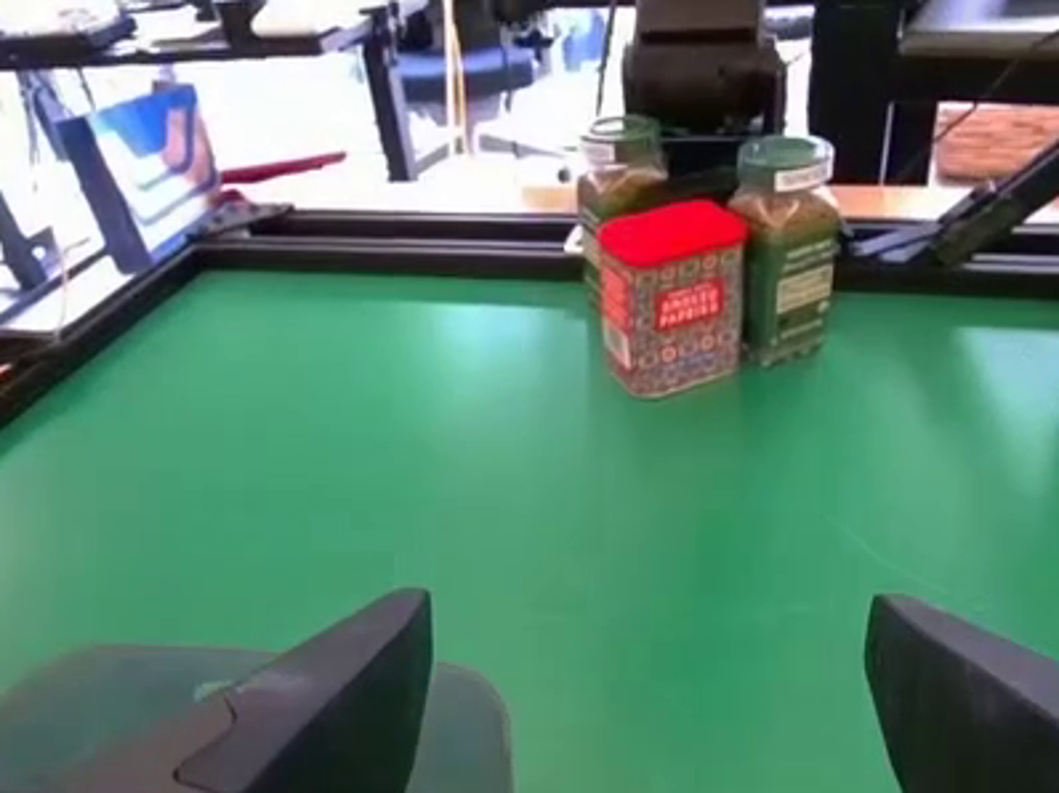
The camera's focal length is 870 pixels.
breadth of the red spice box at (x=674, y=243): 7 centimeters
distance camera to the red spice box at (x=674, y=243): 40 centimeters
